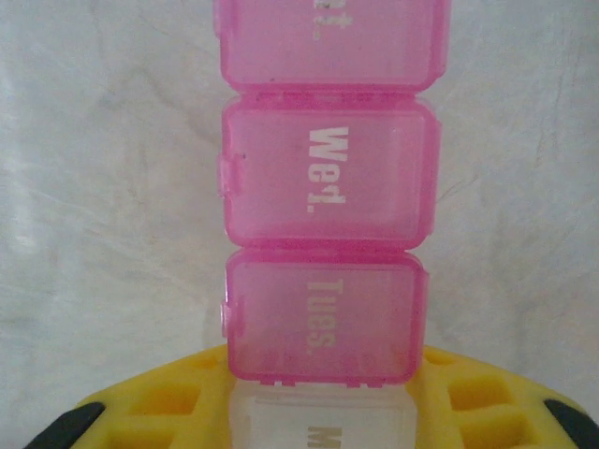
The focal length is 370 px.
How long does the pink pill box at column 311, row 317 measure from end to end? Answer: roughly 1.5 in
Before I do anything, I need to know how wide the pink pill box at column 311, row 317 is. Answer: roughly 1.0 in
